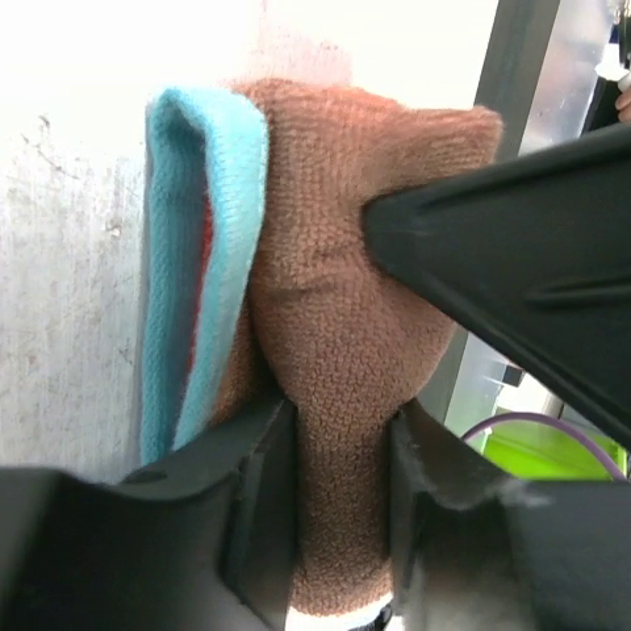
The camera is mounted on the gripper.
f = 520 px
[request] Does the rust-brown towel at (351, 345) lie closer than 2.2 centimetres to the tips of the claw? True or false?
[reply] false
